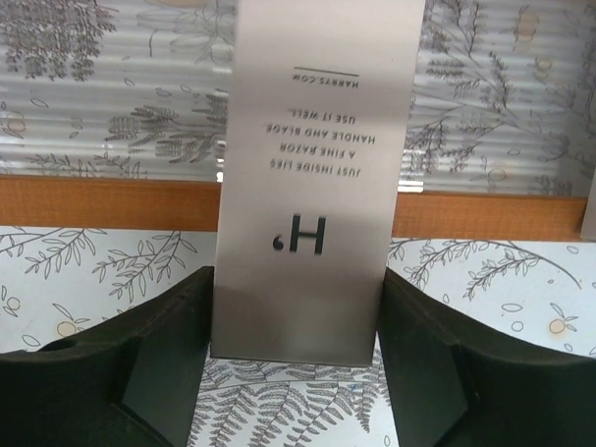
- Which is the more distant of the point at <569, 304> and the point at <123, 421>?
- the point at <569, 304>
- Are the camera and the point at <188, 216> separated by more than 30cm?
- nope
- what depth is the point at <214, 178> at
- ~17.7cm
